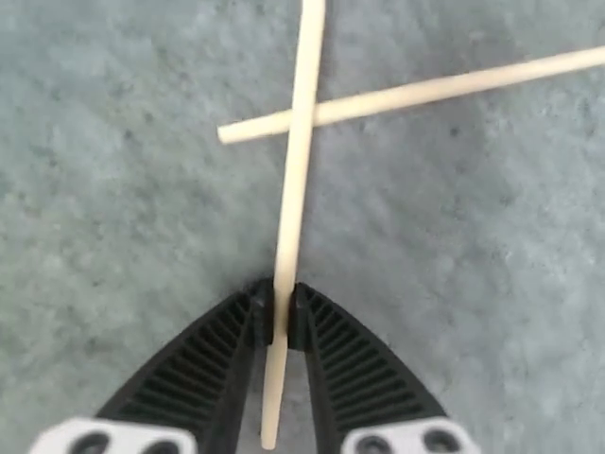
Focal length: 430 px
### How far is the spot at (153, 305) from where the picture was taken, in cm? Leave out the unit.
11.1

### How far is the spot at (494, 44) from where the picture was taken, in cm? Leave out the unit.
13.0

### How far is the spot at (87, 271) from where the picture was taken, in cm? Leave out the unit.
10.4

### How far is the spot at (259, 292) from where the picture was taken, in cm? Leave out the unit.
11.3

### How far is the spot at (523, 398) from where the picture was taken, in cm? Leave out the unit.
16.0

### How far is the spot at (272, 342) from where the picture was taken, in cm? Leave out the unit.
11.9

